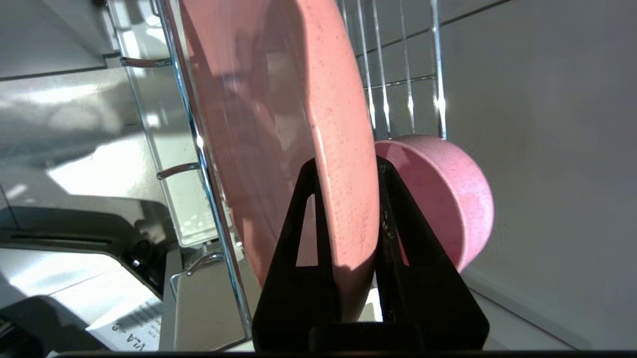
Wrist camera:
the surface at 18,311 ↔ the surface at 77,272 distance ... 9.3 centimeters
the surface at 18,311 distance from lens ... 46.4 centimeters
distance the surface at 55,322 to the surface at 34,276 ... 7.7 centimeters
estimated 3D distance, the surface at 37,289 to the surface at 38,252 ... 5.6 centimeters
depth of the surface at 144,282 ... 50.6 centimeters
the surface at 34,276 depth value ... 46.2 centimeters
